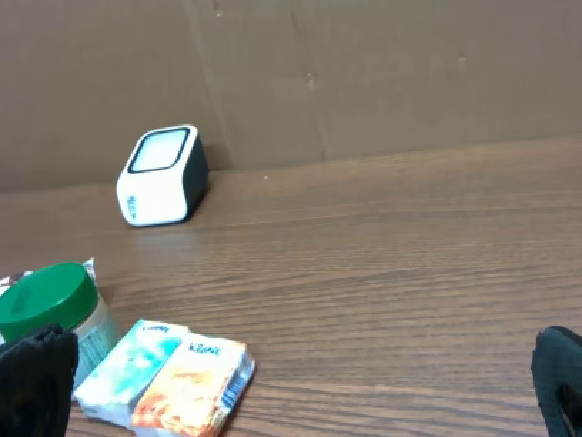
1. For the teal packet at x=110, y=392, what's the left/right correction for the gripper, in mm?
left: 138 mm
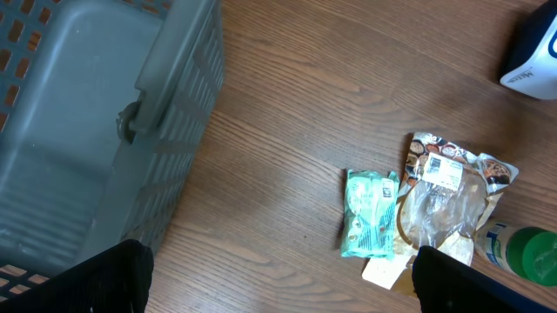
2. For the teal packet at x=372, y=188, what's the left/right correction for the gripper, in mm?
right: 128 mm
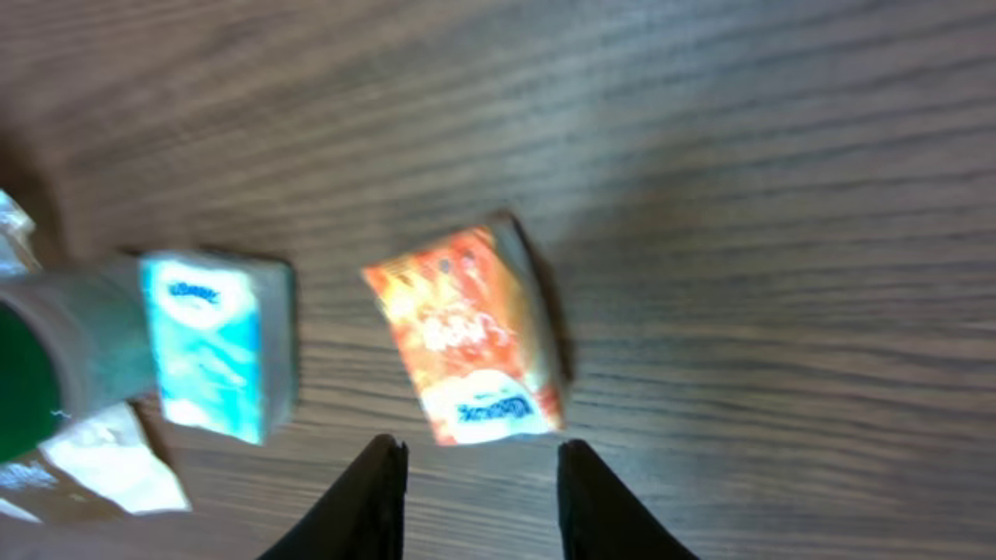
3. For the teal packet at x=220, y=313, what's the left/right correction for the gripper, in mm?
left: 106 mm
